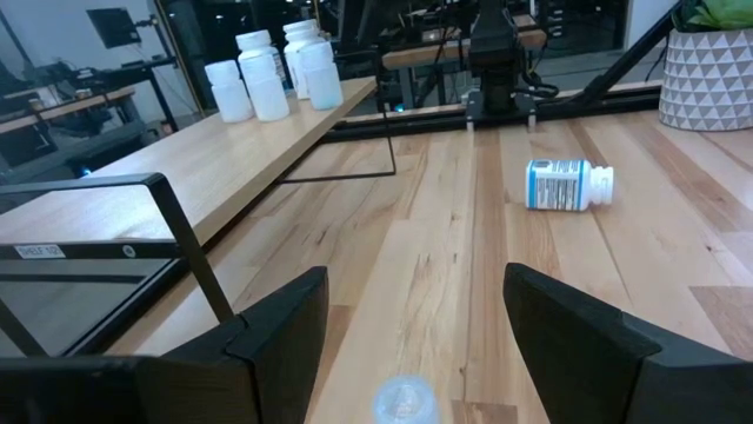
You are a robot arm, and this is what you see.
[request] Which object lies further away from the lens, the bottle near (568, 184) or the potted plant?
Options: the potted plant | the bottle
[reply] the potted plant
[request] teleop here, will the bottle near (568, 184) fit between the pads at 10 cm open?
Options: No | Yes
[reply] Yes
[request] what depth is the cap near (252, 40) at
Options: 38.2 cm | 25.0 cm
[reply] 38.2 cm
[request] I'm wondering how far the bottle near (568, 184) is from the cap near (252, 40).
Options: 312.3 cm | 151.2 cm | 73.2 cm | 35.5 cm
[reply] 35.5 cm
